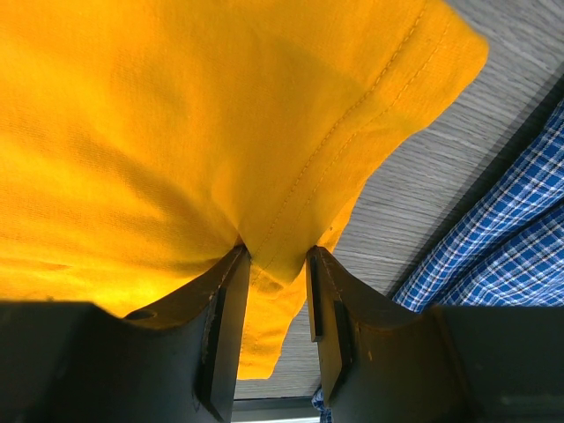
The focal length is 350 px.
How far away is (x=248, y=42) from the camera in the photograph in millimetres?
96

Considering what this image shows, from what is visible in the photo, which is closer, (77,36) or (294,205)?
(77,36)

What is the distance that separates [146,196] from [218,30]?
5.9 cm

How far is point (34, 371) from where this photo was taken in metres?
0.030

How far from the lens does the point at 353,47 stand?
0.101 meters

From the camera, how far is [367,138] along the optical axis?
0.120 metres

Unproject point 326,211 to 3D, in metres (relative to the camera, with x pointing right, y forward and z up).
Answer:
(0.017, 0.133, 0.000)

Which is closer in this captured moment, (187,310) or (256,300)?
(187,310)

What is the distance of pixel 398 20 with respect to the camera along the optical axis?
10.0 cm

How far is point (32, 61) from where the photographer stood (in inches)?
3.47

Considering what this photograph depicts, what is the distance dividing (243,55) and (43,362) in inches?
3.53

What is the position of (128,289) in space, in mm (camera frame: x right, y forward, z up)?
(-66, 145, -33)

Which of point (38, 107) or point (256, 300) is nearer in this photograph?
point (38, 107)

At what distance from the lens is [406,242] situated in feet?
0.579

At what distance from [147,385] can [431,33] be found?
0.115 m

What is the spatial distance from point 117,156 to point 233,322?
0.209 feet

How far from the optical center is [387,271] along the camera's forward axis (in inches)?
7.43

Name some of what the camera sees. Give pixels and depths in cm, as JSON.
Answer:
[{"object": "orange cloth", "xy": [221, 115], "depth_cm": 10.8}]
